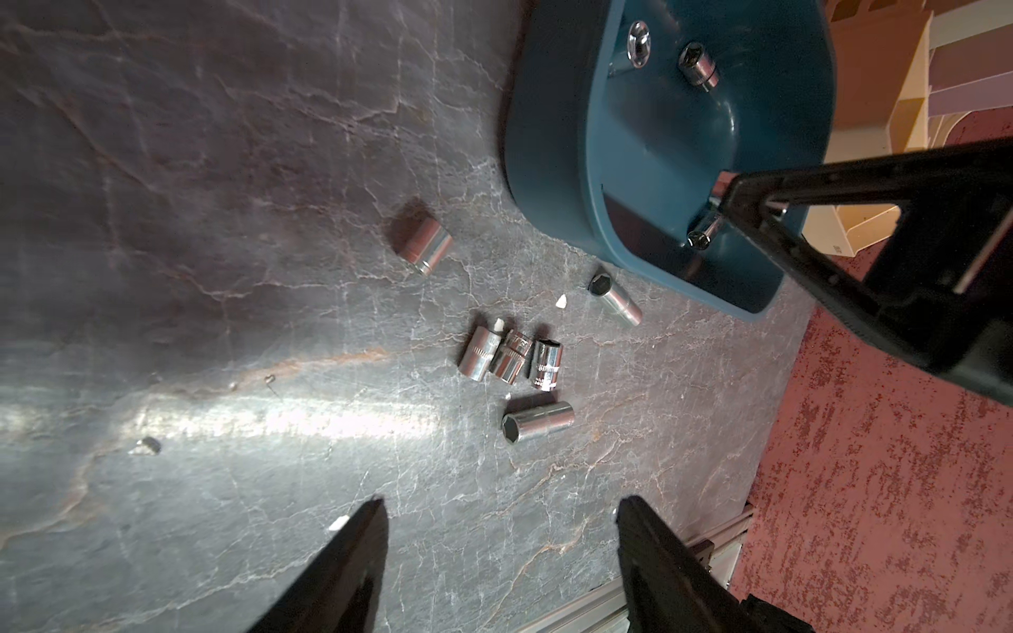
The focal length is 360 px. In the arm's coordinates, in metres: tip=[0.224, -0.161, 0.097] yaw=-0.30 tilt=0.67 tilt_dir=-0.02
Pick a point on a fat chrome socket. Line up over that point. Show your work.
Fat chrome socket: at (546, 359)
Spot straight below the gripper: (384, 385)
Offset right in the picture ≈ 0.089 m
Offset up in the picture ≈ -0.007 m, ignoring height (the point only appears above the landing spot because of the viewpoint)
Picture right, in the arm's axes = (cos(yaw), sin(yaw)) = (cos(-0.30), sin(-0.30)) = (0.955, -0.296)
Picture up, in the arm's axes = (-sin(yaw), cos(yaw)) = (0.296, 0.955)
Move = offset right × picture right + offset up × picture up = 0.089 × (0.955, -0.296) + (-0.007) × (0.296, 0.955) = (0.083, -0.033) m
Target = tip + move = (0.224, -0.161) + (0.083, -0.033) = (0.307, -0.194) m
Length of the move = √(0.083² + (-0.033)²) = 0.089 m
Lined up before moving (within 0.02 m)? 0.089 ≥ 0.02, so no
